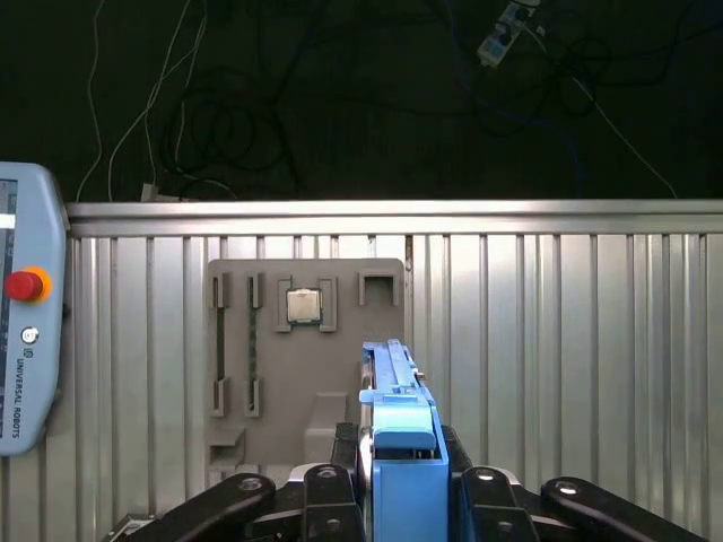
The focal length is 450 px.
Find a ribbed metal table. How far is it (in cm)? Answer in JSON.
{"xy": [565, 340], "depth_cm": 48.0}
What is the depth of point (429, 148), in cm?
131.7
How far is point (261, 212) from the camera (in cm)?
47.9
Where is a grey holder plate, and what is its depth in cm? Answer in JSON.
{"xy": [340, 340], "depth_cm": 47.0}
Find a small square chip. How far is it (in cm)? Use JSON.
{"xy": [303, 306], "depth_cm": 45.9}
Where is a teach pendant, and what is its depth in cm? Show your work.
Position in the image: (23, 317)
Edge pixels: (34, 164), (34, 445)
Size in the image = 445 - 164 = 281 px
Physical size: about 28.5 cm
Distance = focal length * physical size / size in the image = 450 * 28.5 / 281 = 45.6 cm
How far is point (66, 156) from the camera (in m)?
1.324
